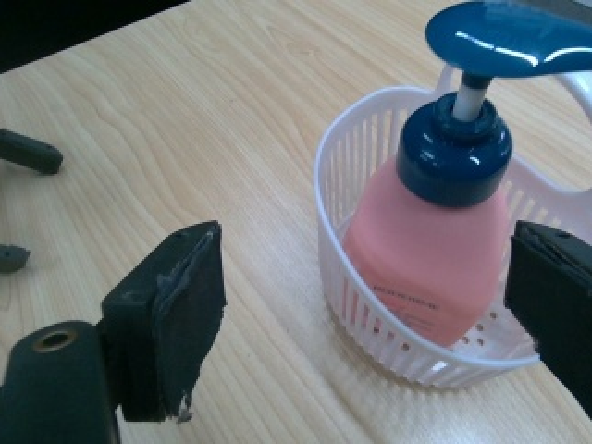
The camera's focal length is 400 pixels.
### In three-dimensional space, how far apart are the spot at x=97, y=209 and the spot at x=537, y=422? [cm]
30.8 cm.

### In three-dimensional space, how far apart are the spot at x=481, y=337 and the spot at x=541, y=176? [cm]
10.1 cm.

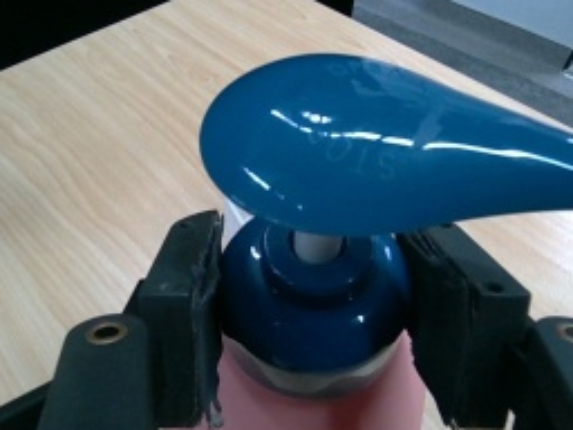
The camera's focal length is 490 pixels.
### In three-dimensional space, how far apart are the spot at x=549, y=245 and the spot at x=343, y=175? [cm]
36.7 cm.

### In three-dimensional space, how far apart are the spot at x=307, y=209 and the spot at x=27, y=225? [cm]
37.9 cm.

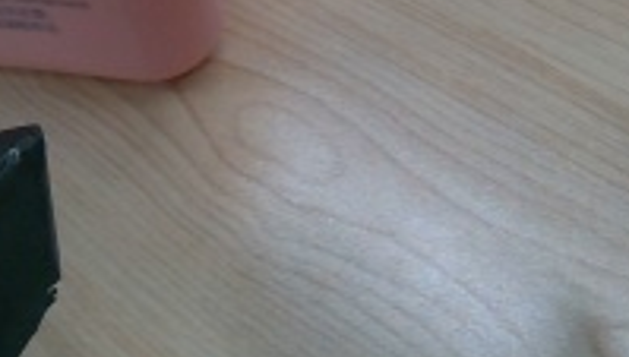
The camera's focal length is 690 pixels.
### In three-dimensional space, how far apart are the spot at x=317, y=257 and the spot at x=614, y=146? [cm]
6.3 cm.

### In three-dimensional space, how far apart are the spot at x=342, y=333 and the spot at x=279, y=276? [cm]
1.5 cm.

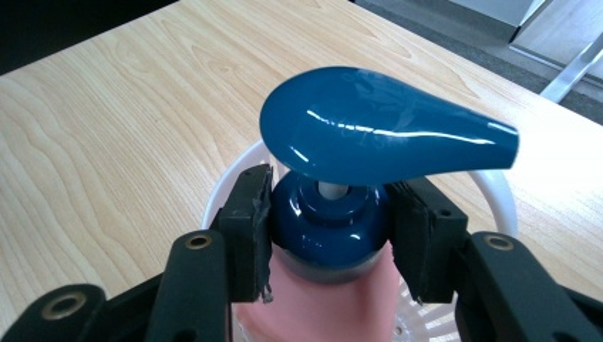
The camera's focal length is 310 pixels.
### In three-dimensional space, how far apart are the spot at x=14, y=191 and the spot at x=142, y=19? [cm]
25.7 cm.

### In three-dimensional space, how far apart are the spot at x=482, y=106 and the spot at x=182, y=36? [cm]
34.2 cm.

